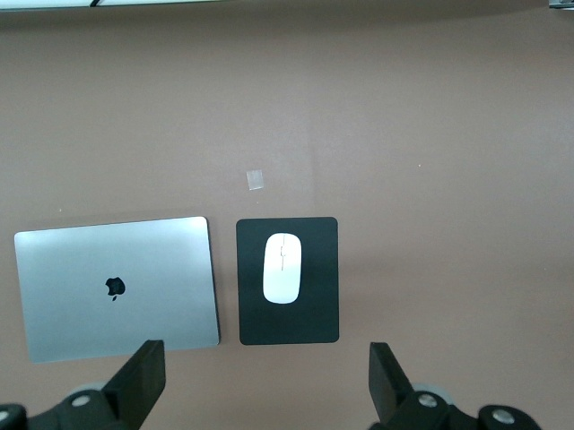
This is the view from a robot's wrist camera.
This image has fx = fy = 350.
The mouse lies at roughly 0.541 meters from the camera.
